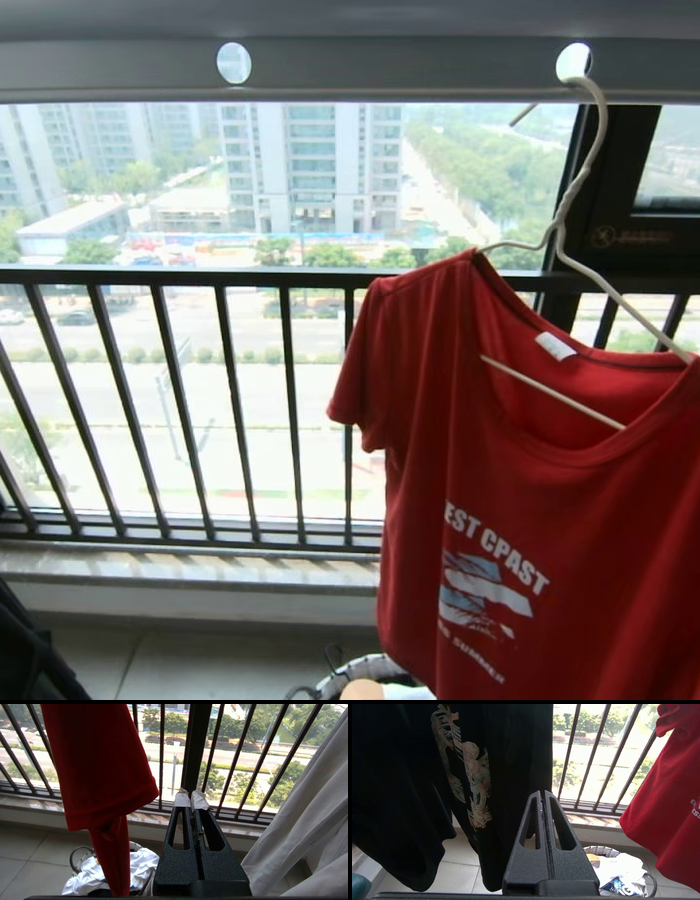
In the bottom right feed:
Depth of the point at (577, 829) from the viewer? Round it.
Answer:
1.02 metres
